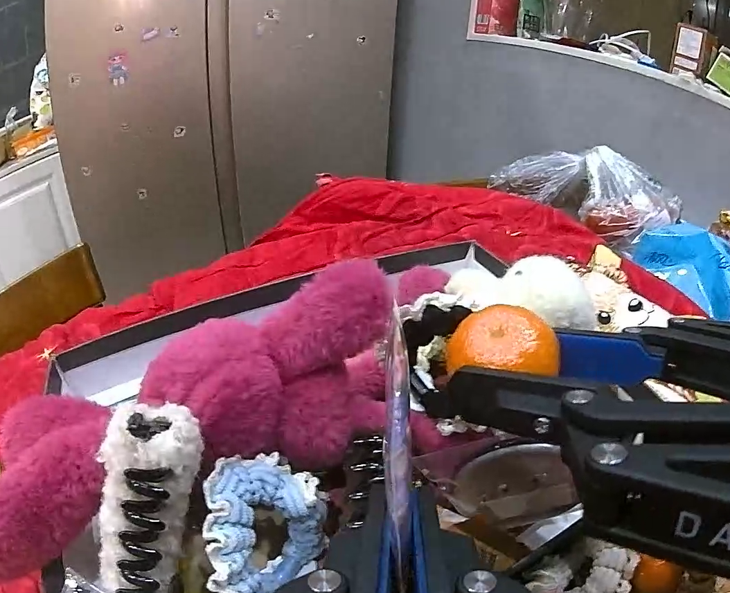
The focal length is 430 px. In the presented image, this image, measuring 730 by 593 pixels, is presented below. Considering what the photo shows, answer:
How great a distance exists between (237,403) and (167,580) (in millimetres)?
67

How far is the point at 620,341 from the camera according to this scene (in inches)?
5.00

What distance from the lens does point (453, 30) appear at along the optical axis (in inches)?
36.73

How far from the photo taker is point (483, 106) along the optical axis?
3.109 feet

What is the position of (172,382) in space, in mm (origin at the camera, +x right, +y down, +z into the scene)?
(-66, 26, 131)

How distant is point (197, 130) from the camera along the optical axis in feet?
3.116

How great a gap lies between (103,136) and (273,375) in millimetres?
1003

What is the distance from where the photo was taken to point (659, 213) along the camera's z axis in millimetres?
442

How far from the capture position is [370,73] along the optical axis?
108.3cm

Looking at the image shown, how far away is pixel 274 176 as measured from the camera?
1118 millimetres

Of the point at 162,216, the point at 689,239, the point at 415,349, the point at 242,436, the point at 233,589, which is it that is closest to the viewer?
the point at 233,589

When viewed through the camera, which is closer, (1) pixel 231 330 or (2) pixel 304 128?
(1) pixel 231 330

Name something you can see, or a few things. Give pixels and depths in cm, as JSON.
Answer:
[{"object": "white spring clip", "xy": [145, 495], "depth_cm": 10.1}, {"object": "blue scrunchie", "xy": [262, 529], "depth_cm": 12.9}, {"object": "pink plush bear", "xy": [269, 370], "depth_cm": 14.2}, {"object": "blue bag", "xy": [695, 263], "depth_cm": 32.9}]

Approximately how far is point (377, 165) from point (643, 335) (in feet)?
3.941

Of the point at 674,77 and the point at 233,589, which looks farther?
the point at 674,77

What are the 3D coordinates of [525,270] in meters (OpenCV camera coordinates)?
(0.075, -0.014, 0.192)

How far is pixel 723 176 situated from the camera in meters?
0.494

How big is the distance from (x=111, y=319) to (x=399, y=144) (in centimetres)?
112.4
